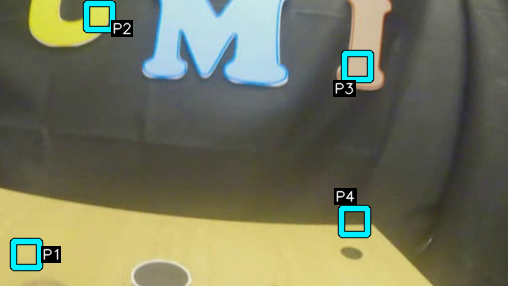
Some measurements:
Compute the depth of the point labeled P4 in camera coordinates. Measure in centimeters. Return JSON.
{"value_cm": 79.1}

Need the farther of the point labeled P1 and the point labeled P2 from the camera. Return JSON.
{"value": "point labeled P2"}

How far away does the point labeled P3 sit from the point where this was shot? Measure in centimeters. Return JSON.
{"value_cm": 70.7}

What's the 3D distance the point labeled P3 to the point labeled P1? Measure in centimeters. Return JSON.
{"value_cm": 86.7}

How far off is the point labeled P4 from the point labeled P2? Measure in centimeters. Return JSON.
{"value_cm": 93.4}

